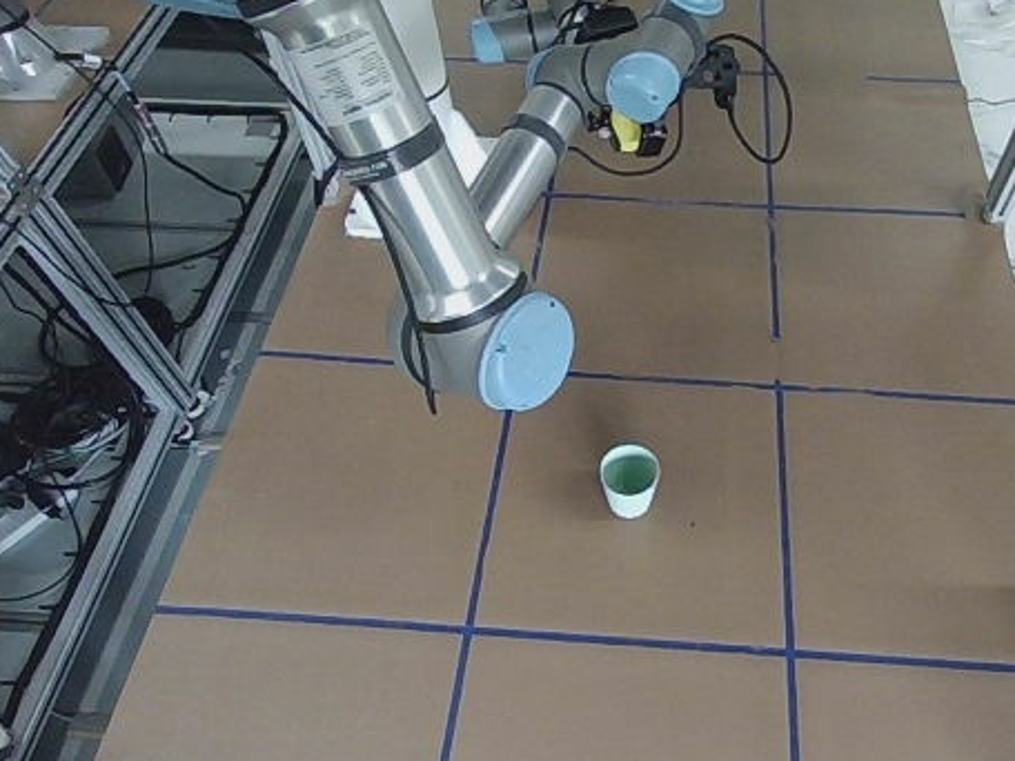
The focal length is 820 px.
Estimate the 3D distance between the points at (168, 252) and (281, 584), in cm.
173.8
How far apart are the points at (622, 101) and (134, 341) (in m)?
1.503
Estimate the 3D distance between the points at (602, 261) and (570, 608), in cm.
60.5
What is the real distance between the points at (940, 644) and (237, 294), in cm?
211.7
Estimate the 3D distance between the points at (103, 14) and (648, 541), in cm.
177.8
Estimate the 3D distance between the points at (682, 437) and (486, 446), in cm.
28.2
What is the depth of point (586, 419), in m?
1.200
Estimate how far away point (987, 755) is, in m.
0.940
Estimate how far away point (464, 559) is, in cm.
107.9
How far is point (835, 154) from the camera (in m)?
1.559
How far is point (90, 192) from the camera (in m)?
2.500
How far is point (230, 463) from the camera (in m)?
1.156
